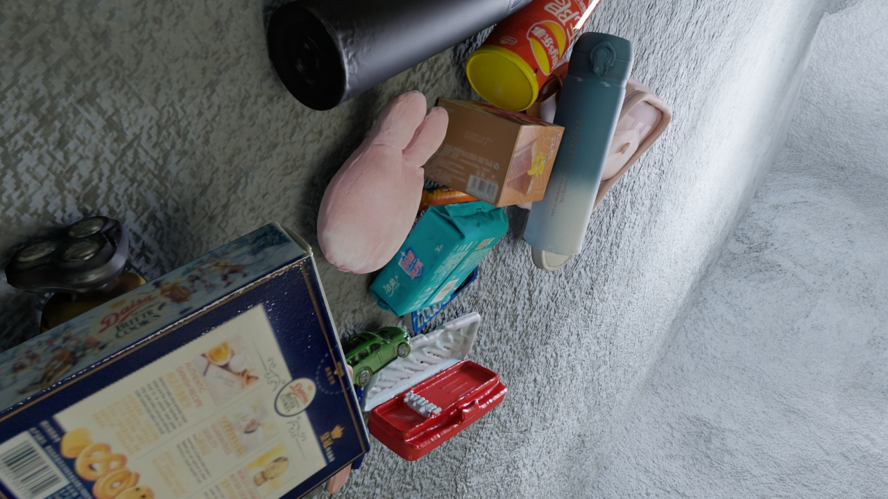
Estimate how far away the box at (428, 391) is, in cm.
73.6
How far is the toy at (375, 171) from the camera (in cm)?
52.7
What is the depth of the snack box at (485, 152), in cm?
61.3
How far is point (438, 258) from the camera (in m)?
0.588
